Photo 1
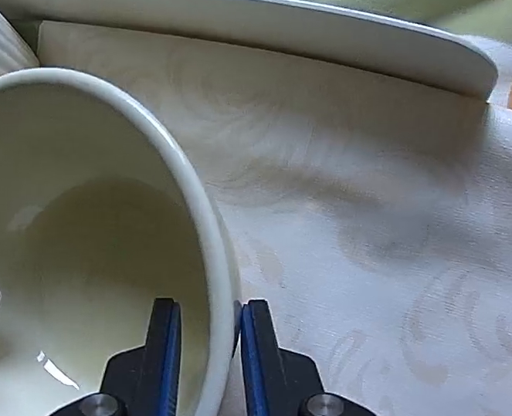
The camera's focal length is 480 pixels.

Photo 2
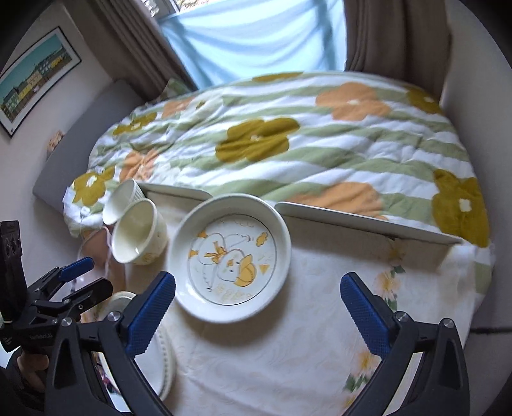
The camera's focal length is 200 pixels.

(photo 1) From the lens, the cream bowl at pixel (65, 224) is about 14.7cm away.
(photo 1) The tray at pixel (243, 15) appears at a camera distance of 13.4cm.
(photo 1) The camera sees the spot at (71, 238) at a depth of 14.7cm.
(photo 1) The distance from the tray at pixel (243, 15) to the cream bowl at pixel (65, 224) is 8.7cm.
